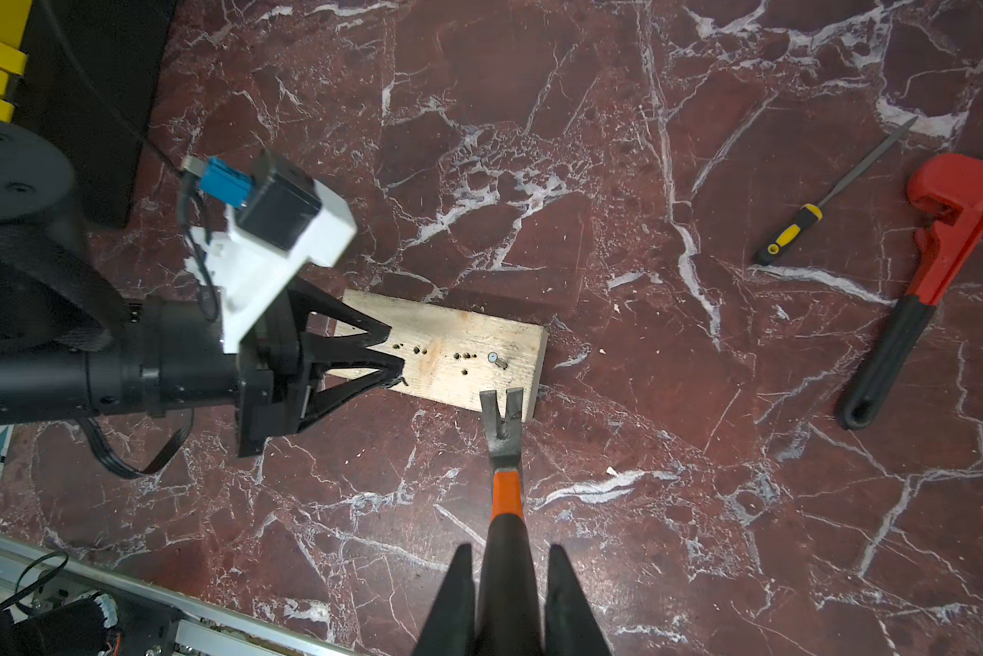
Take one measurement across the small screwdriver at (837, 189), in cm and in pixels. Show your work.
Real size: about 18.1 cm
Endpoints: (756, 263), (917, 117)
Size in pixels = sqrt((917 - 756)^2 + (263 - 117)^2) = 217 px
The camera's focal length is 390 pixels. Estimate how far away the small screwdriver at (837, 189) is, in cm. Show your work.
Depth = focal length * real size / size in pixels = 390 * 18.1 / 217 = 32.5 cm
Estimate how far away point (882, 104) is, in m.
0.342
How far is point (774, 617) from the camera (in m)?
0.309
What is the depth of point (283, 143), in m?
0.477
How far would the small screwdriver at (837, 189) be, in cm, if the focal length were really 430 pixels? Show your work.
Depth = focal length * real size / size in pixels = 430 * 18.1 / 217 = 35.9 cm
